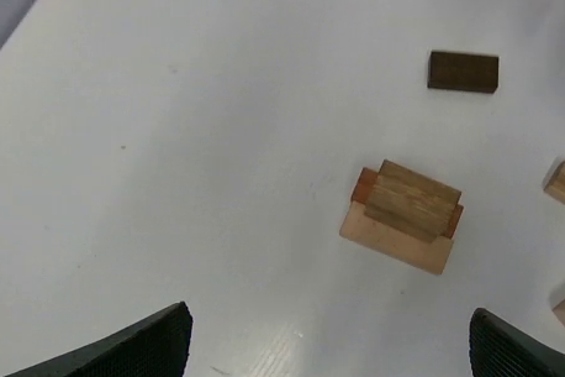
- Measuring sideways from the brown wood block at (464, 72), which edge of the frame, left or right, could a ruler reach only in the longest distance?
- Left.
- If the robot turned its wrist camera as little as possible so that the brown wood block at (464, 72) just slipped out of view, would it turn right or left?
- Left.
